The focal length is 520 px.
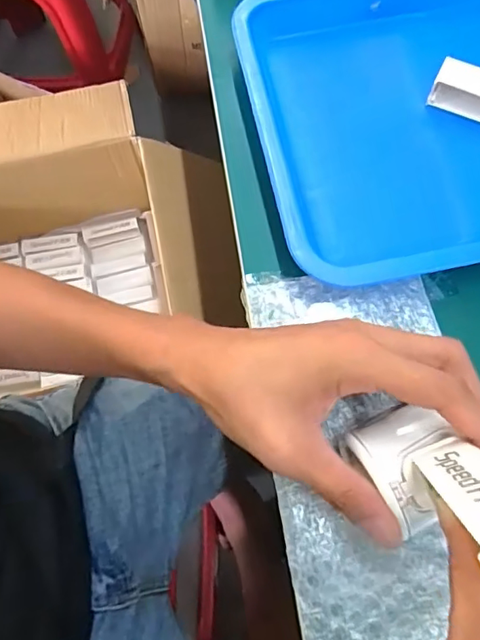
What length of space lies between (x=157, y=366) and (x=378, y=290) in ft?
0.504

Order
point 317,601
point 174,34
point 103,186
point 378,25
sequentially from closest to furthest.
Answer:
point 317,601 < point 378,25 < point 103,186 < point 174,34

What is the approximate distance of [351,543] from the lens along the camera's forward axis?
29.3cm

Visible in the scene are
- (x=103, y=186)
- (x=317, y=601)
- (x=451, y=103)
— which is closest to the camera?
(x=317, y=601)

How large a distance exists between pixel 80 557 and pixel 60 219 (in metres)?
0.627

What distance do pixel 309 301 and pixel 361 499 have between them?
0.133 metres

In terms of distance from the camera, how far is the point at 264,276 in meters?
0.351

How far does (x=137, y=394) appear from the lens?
0.542 m

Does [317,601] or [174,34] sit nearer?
[317,601]

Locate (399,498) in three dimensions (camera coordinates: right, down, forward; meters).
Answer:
(0.076, 0.082, 0.254)

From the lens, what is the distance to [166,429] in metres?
0.532

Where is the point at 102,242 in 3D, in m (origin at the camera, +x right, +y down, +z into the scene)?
(-0.258, -0.154, 0.969)

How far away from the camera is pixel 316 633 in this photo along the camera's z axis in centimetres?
28.9

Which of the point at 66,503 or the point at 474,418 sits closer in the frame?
the point at 474,418

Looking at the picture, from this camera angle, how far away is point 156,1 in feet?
3.375

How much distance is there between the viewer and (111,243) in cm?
96.9

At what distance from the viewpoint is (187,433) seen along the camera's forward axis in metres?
0.544

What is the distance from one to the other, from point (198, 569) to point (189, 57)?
1036 mm

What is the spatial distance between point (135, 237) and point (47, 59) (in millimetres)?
817

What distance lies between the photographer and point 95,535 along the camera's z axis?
0.455m

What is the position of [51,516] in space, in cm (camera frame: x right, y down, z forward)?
(-14.2, 14.5, 41.4)

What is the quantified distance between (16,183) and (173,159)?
0.248 m

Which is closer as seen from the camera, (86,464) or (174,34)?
(86,464)
